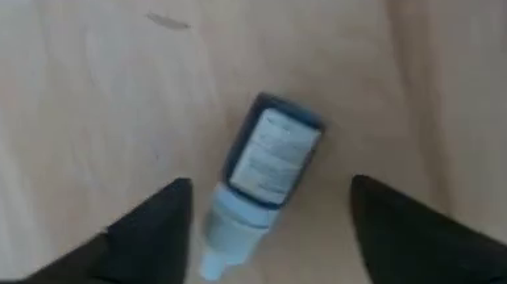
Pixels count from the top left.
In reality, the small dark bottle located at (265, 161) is 0.6 in wide.
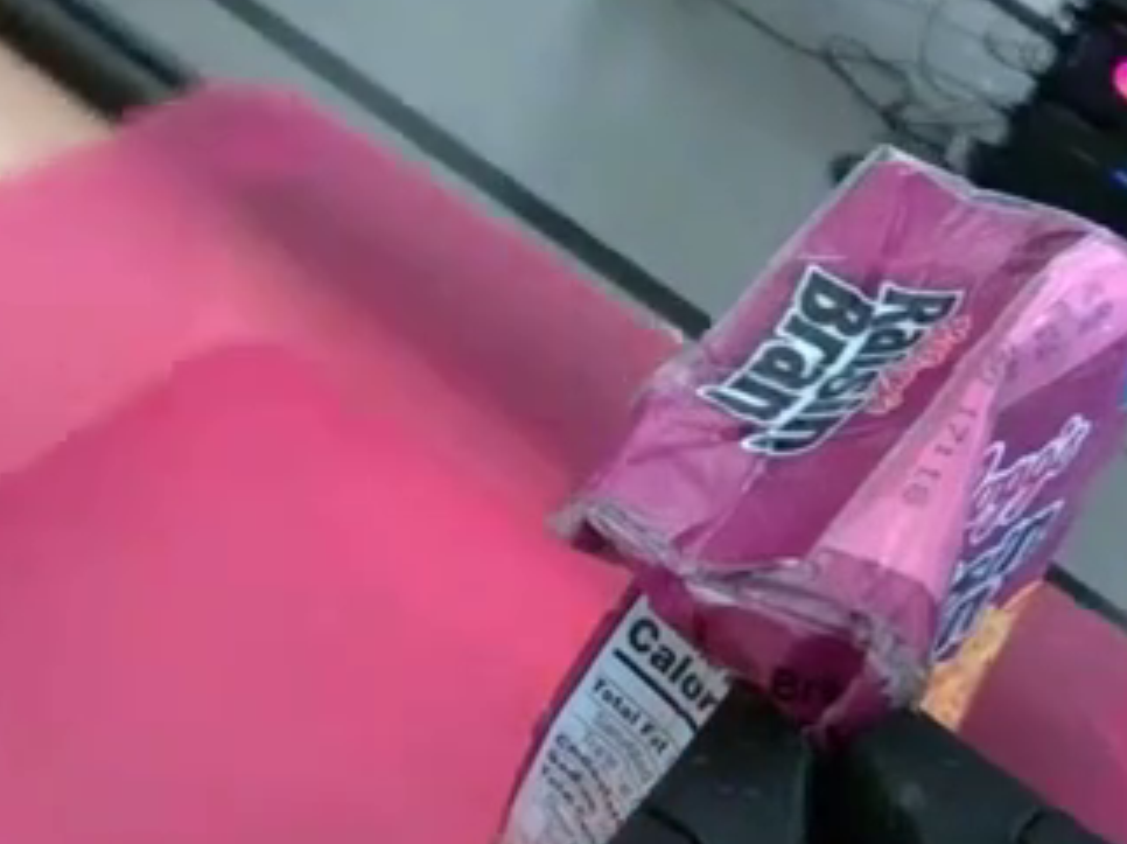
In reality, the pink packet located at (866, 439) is 1.6 in wide.
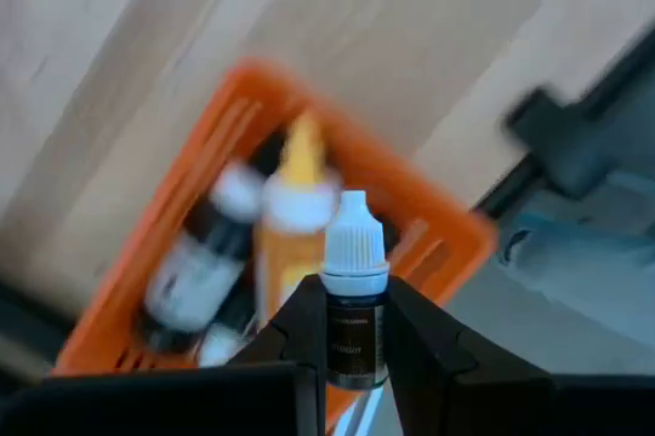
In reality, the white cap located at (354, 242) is 0.5 in wide.
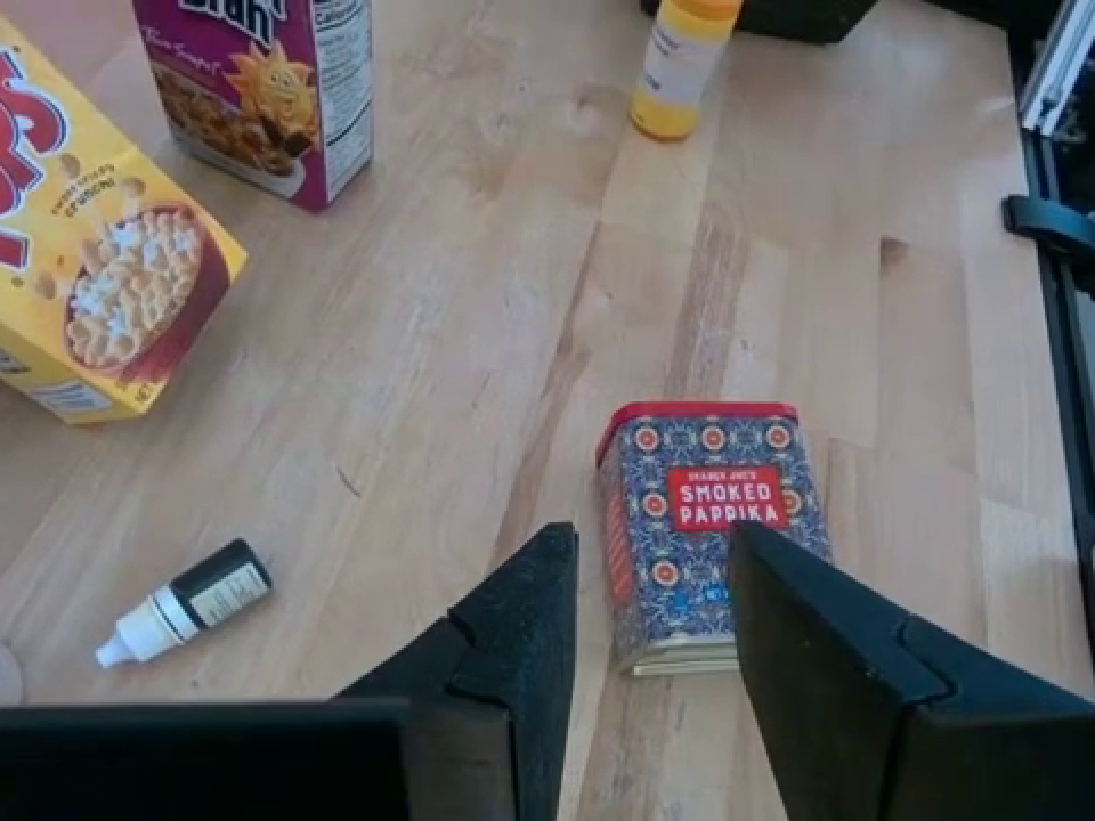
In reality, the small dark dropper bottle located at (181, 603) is 0.7 in wide.
